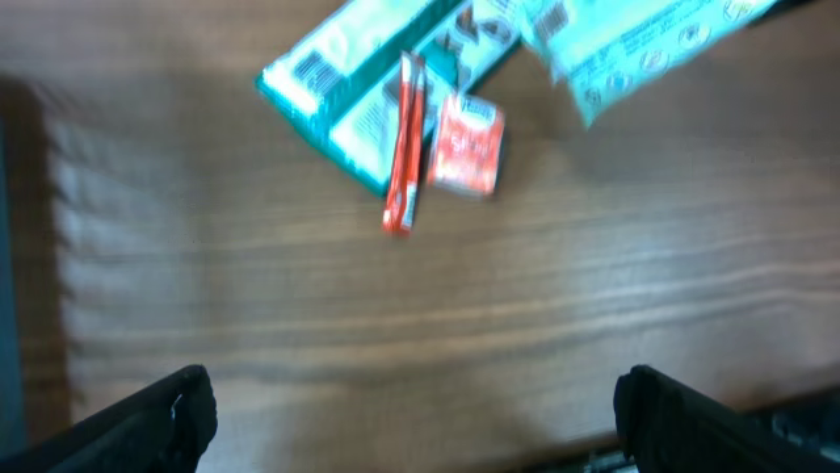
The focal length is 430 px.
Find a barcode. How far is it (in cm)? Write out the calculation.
Position in the image: (316, 72)
Opposite edges: (303, 60), (330, 87)
Size in the image = sqrt((330 - 303)^2 + (87 - 60)^2) = 38 px
True size ≈ 3.2 cm
Distance from the camera = focal length * true size / size in the image = 430 * 3.2 / 38 = 36.2 cm
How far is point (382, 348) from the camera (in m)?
0.339
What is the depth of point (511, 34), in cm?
39.1
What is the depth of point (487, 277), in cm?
36.4
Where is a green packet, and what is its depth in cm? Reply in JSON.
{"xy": [610, 44], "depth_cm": 23.1}
